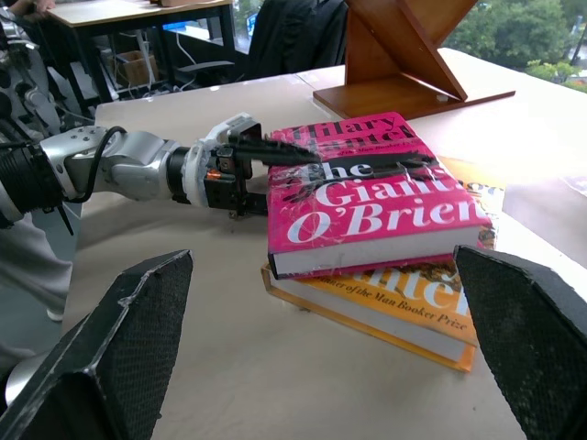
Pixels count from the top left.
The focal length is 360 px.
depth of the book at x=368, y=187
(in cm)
28.2 cm
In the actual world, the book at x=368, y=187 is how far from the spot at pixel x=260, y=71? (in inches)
31.0 in
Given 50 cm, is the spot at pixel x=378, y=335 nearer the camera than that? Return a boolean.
True
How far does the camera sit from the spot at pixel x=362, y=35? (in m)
0.600 m
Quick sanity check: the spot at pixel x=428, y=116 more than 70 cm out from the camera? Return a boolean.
False
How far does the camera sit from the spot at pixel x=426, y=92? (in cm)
59.6 cm
